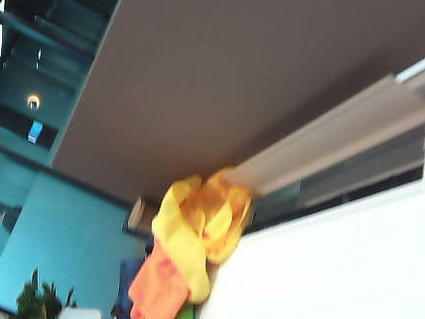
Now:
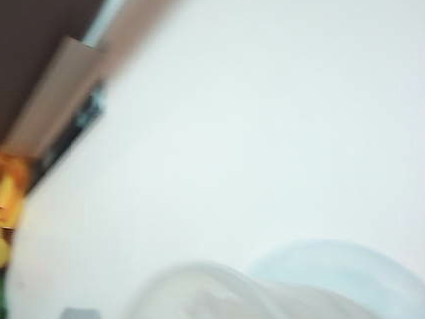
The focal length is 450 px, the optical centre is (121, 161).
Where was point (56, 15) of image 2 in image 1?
[382, 50]
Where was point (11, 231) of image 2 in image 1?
[216, 266]
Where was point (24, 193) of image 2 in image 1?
[243, 230]
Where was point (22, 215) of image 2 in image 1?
[234, 253]
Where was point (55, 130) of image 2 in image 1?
[307, 173]
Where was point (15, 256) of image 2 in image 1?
[214, 295]
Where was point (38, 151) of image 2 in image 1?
[269, 188]
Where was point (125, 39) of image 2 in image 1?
out of view
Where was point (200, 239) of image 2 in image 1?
out of view
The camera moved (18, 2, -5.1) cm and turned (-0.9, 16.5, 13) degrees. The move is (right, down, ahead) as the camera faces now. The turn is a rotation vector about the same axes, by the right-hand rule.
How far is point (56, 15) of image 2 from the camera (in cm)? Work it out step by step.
Match in image 1: (382, 50)
Lens distortion: small
Corrected for the turn = (382, 50) rotated by (0.9, -16.5, -13) degrees = (204, 18)
Parallax in x = 204 - 56 = 148 px
Pixels from centre = 204 - 121 = 83 px
Depth = (focal length * move right - pixels from centre * move ahead) / parallax = (450 * 18 - 83 * (-5.1)) / 148 = (8100 - (-423.3)) / 148 = 8523.3 / 148 = 57.6 cm
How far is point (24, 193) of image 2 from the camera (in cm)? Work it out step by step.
Match in image 1: (243, 230)
Lens distortion: small
Corrected for the turn = (243, 230) rotated by (0.9, -16.5, -13) degrees = (122, 207)
Parallax in x = 122 - 24 = 98 px
Pixels from centre = 122 - 121 = 1 px
Depth = (focal length * move right - pixels from centre * move ahead) / parallax = (450 * 18 - 1 * (-5.1)) / 98 = (8100 - (-5.1)) / 98 = 8105.1 / 98 = 82.7 cm
